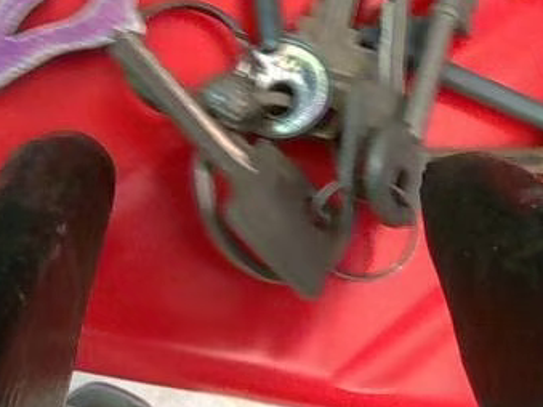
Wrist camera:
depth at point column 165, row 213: 11.9 centimeters
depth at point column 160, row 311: 11.8 centimeters
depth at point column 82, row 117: 11.8 centimeters
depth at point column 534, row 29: 14.4 centimeters
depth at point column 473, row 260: 8.3 centimeters
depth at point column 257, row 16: 12.2 centimeters
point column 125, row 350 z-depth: 11.6 centimeters
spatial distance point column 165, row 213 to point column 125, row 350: 2.5 centimeters
